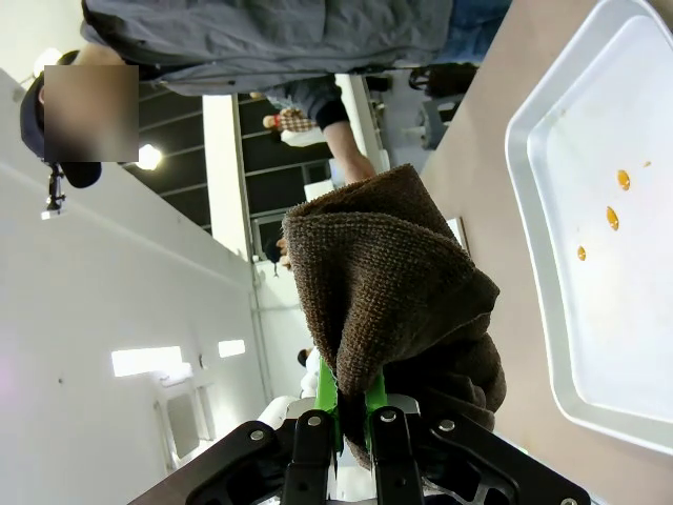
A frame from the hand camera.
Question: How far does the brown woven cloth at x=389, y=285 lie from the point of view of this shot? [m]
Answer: 0.110 meters

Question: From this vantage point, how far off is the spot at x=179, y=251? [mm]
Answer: 3500 millimeters

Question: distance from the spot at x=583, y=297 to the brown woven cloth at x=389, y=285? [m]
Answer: 0.355 meters

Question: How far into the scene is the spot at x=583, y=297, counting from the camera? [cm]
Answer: 35.6 centimeters

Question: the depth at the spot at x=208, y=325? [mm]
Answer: 3892 millimeters

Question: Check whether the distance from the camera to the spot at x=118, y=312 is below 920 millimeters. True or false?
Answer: false

